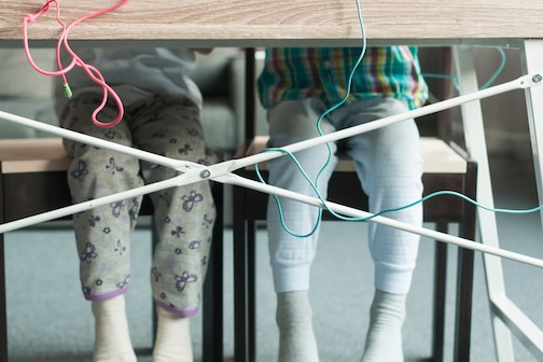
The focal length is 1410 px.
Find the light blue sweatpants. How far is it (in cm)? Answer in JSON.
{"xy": [375, 176], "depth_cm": 207.0}
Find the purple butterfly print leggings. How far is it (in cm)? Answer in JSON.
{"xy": [121, 217], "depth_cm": 205.0}
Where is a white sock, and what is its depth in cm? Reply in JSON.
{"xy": [297, 349], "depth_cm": 206.0}
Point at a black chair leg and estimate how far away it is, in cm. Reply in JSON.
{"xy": [239, 307], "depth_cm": 212.7}
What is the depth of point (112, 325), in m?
2.03
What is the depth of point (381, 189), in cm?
205.6
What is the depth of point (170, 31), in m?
1.70
